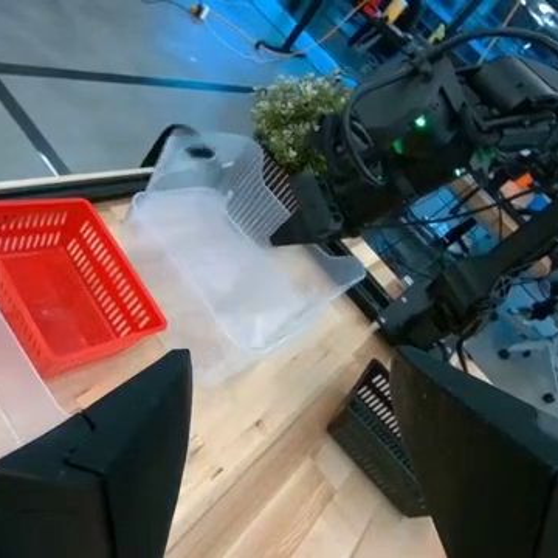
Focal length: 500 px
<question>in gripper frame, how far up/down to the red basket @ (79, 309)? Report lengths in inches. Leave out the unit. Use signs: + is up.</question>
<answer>-4.9</answer>
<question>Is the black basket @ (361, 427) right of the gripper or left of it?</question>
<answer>right</answer>
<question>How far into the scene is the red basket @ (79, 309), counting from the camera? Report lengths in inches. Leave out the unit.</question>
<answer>18.3</answer>
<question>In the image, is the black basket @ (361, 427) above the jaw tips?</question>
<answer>no</answer>
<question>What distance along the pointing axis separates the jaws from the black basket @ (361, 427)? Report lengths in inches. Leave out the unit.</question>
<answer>13.6</answer>
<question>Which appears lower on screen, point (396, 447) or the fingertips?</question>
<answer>point (396, 447)</answer>
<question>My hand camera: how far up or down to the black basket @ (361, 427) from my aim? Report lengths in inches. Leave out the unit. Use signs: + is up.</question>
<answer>-10.4</answer>
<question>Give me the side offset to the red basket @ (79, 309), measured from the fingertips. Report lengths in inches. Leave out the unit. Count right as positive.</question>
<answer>-6.5</answer>
